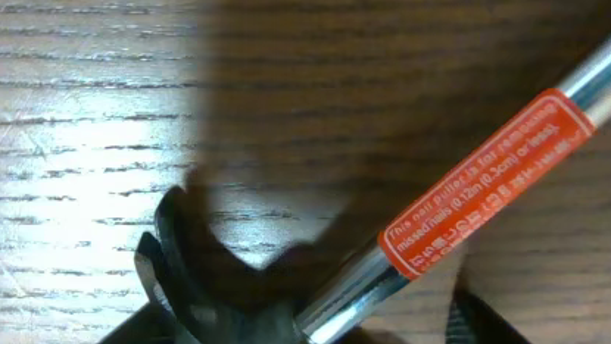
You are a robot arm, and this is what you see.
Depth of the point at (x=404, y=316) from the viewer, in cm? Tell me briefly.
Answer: Depth: 9.8 cm.
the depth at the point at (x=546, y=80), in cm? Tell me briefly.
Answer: Somewhere near 7.7 cm.
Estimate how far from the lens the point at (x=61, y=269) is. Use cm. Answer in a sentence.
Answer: That's 9.2 cm.
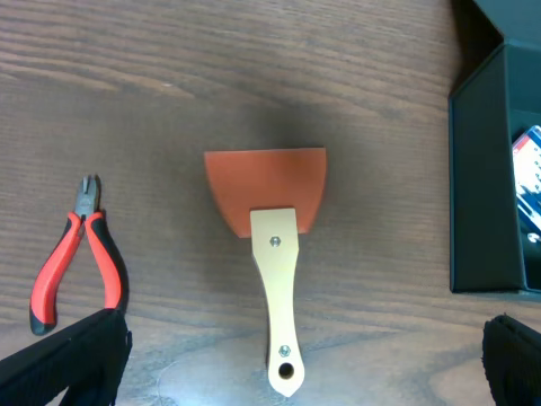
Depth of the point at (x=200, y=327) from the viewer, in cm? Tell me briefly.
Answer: Depth: 26.5 cm.
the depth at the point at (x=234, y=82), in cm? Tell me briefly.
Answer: Somewhere near 31.8 cm.
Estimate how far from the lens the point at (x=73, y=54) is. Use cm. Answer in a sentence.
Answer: That's 31.6 cm.
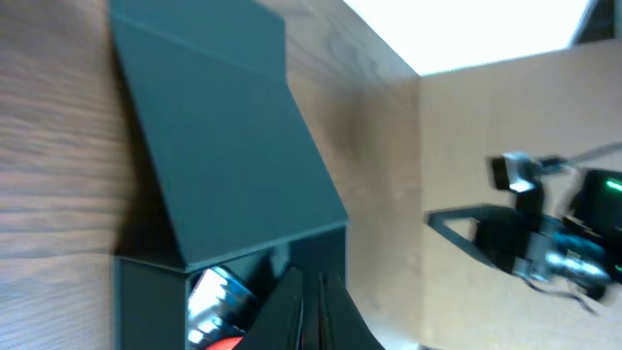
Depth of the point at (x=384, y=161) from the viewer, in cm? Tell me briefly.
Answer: Depth: 66.9 cm.
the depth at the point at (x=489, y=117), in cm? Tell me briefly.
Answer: Somewhere near 83.8 cm.
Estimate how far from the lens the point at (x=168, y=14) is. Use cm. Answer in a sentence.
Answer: That's 25.4 cm.
